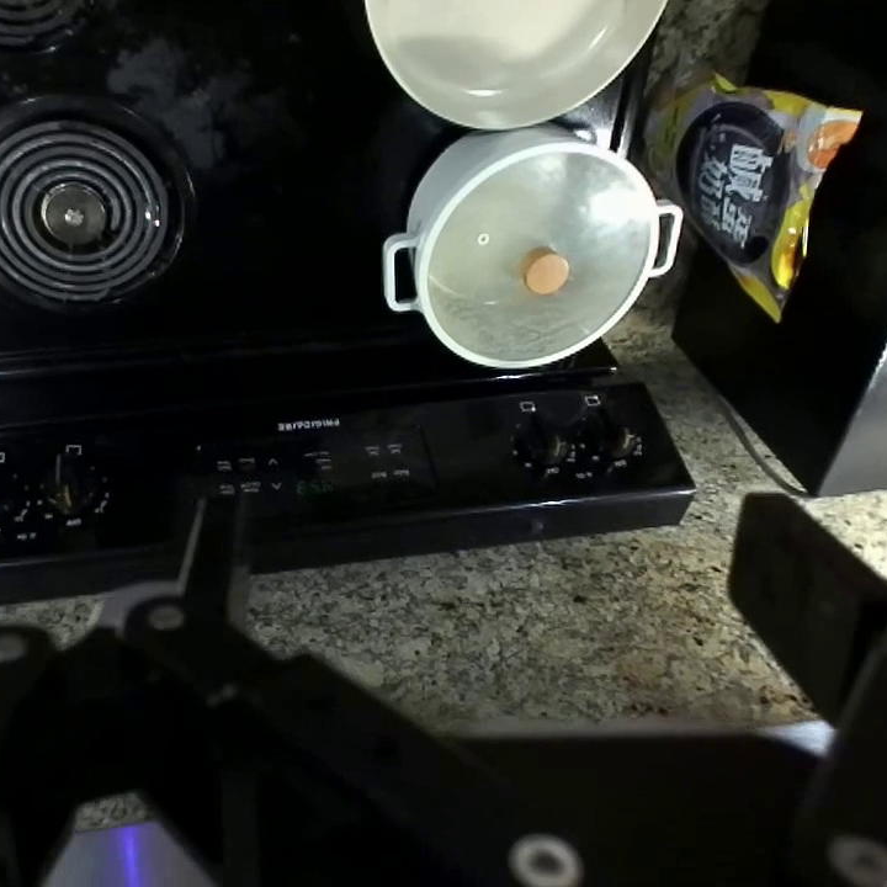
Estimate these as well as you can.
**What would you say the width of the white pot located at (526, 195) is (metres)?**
0.242 metres.

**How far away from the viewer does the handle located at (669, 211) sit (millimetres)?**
893 millimetres.

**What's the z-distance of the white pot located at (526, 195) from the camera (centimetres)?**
86.0 centimetres.

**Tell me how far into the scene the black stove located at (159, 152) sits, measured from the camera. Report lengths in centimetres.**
85.3 centimetres.

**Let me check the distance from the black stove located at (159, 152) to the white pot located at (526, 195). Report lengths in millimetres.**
350 millimetres.

